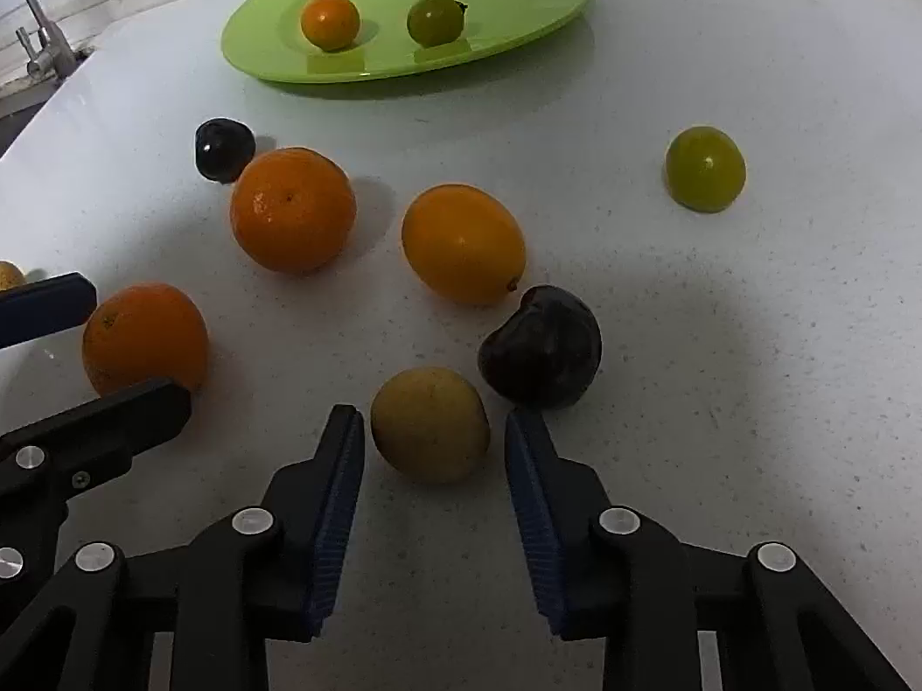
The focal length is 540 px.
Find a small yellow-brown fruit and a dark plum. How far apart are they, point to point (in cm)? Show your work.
Small yellow-brown fruit: pixel (430, 424), depth ≈ 11.3 cm
Dark plum: pixel (540, 346), depth ≈ 12.2 cm
Offset across the image ≈ 3.0 cm
Depth offset = 12.2 - 11.3 = 0.9 cm
Total distance = sqrt(offset across the image^2 + depth offset^2) = sqrt(3.0^2 + 0.9^2) = 3.1 cm
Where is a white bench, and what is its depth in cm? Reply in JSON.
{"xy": [820, 373], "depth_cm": 12.5}
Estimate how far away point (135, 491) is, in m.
0.135
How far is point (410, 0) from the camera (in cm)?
29.7
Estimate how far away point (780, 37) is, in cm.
24.0
